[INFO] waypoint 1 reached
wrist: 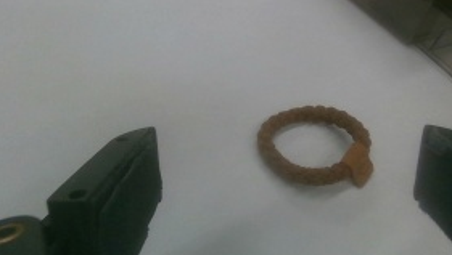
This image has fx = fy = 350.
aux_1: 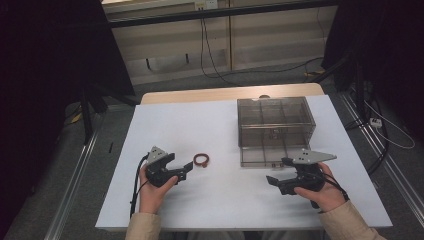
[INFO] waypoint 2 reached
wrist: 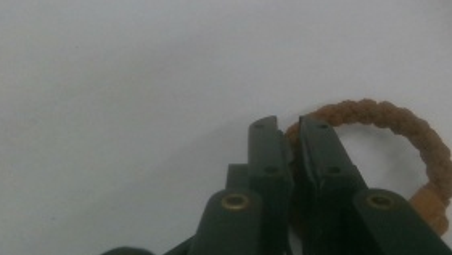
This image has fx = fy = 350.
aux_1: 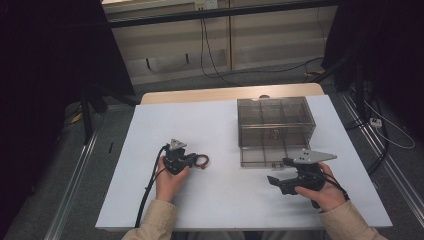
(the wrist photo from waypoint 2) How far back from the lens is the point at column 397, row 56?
Approximately 0.142 metres.
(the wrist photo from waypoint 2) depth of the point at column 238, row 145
Approximately 0.117 metres.
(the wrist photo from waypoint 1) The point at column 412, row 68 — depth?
Approximately 0.231 metres.
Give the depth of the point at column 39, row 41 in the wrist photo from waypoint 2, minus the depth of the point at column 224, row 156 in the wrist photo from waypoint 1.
-0.033 metres.
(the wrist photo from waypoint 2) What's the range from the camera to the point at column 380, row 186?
Approximately 0.112 metres.
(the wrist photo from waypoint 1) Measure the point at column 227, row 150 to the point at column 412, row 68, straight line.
Approximately 0.151 metres.
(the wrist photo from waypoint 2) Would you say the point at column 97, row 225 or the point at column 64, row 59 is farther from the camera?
The point at column 64, row 59.
